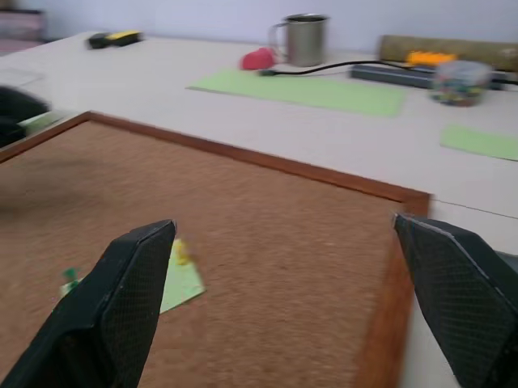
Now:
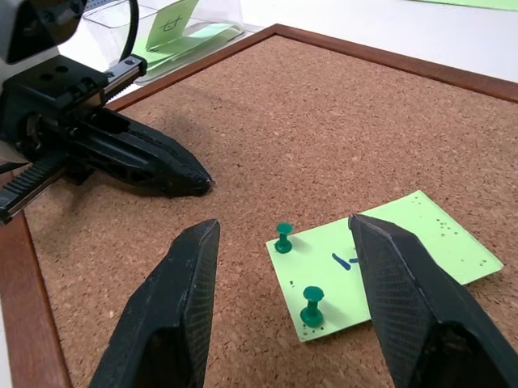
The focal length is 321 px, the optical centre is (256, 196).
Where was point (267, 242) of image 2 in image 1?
[61, 287]
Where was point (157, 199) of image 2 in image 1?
out of view
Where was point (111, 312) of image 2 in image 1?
out of view
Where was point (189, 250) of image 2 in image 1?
on the gripper
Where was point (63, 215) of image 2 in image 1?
out of view
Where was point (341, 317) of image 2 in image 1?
hidden
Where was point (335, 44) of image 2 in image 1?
[137, 126]
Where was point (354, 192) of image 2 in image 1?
hidden
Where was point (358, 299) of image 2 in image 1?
hidden
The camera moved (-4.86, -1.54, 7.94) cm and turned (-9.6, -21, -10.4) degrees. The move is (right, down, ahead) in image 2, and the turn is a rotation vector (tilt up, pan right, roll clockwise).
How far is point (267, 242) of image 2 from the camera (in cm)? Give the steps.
Match in image 1: (61, 287)
Lens distortion: small
Without the rotation = (61, 287) rotated by (9.6, 21, 10.4) degrees = (194, 202)
Parallax in x = 194 - 267 = -73 px
Pixels from centre = 194 - 256 = -62 px
Depth = (focal length × move right - pixels from centre × move ahead) / parallax = (321 × (-4.86) - (-62) × 7.94) / (-73) = (-1560.06 - (-492.28)) / (-73) = -1067.78 / (-73) = 14.6 cm
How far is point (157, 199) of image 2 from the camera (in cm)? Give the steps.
Match in image 1: out of view, so can't triangulate
Depth ≈ 17.7 cm
